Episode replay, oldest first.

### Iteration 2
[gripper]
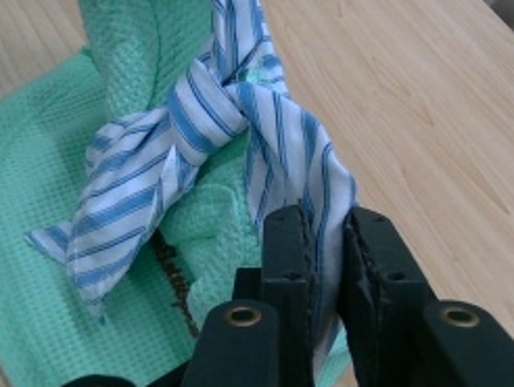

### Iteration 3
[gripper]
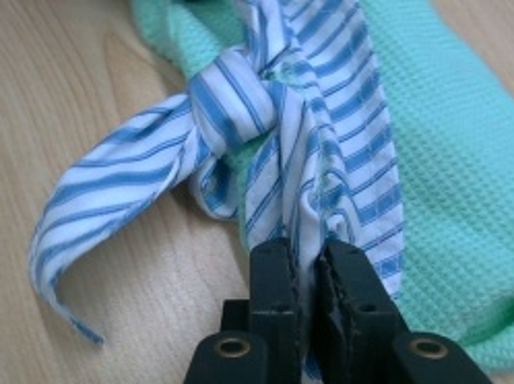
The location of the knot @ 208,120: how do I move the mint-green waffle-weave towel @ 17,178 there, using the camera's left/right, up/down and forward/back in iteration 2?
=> Right by 8.3 cm, up by 0.7 cm, back by 6.9 cm.
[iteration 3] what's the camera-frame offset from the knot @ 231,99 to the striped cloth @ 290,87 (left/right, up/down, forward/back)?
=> Right by 1.2 cm, up by 0.2 cm, back by 0.1 cm.
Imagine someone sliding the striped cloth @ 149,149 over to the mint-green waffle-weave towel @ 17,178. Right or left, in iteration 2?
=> Left.
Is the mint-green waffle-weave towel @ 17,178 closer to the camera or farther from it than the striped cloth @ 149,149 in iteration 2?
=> Farther.
